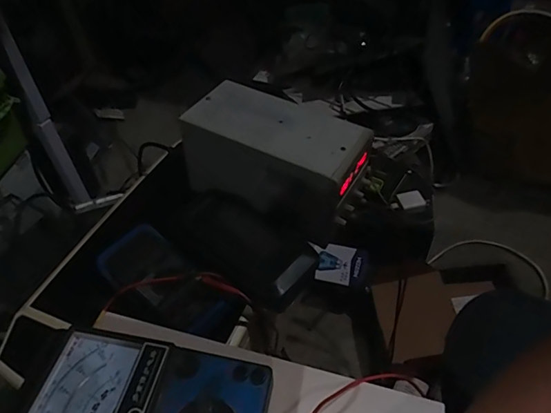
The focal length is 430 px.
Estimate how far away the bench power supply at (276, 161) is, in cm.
66.4
